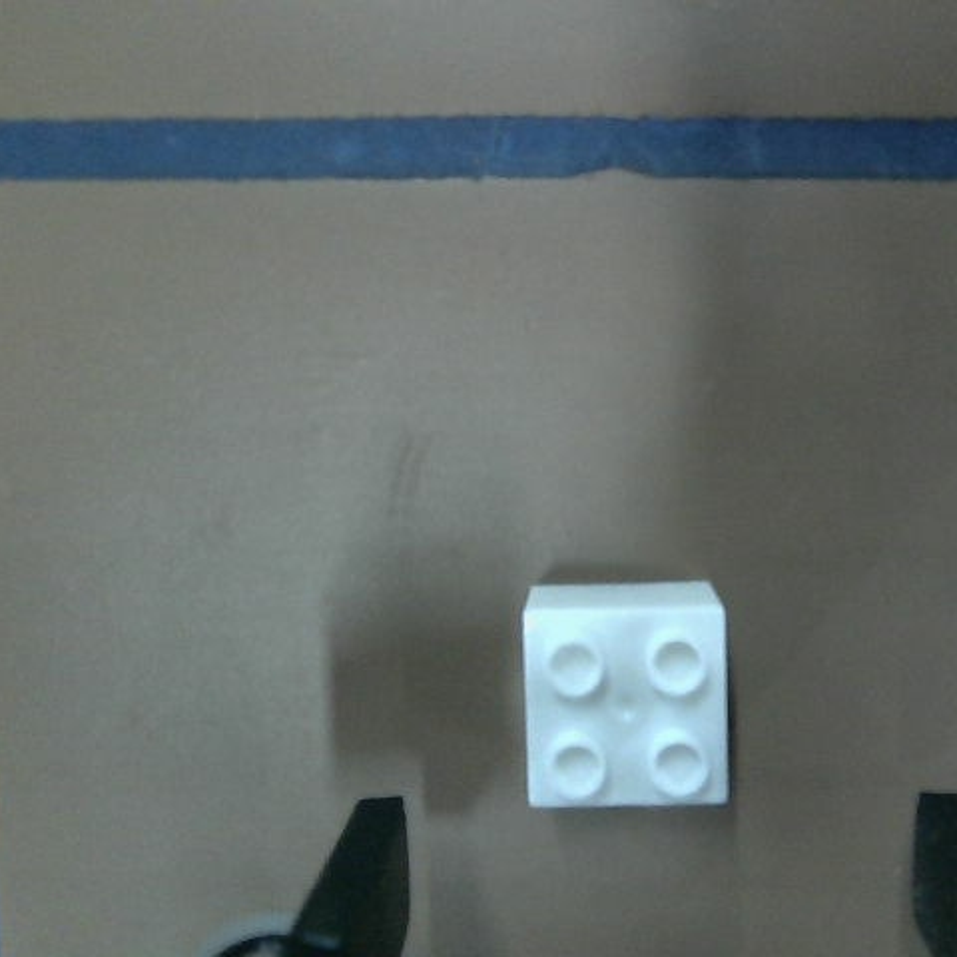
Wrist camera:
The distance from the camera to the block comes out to 15.0 cm.
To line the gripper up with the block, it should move 0.8 cm to the left and 3.0 cm up.
